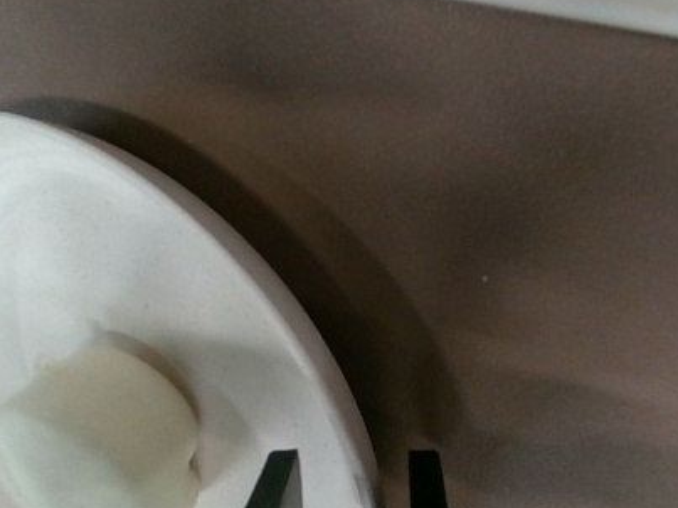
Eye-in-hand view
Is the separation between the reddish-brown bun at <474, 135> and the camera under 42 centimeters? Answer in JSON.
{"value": null}
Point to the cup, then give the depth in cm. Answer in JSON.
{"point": null, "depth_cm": null}
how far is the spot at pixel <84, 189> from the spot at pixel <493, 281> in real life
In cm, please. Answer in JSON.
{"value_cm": 10.9}
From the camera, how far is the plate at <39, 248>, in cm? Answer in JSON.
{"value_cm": 19.7}
